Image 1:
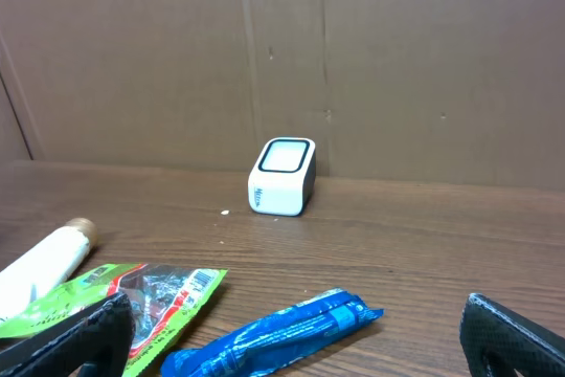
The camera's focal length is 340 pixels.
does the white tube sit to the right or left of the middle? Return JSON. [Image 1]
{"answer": "left"}

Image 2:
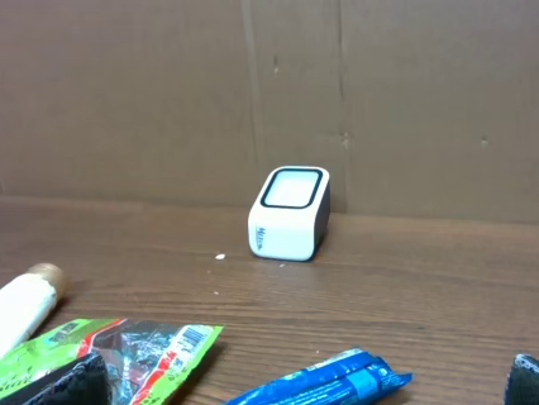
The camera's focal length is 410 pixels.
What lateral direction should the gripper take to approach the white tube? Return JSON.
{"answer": "left"}

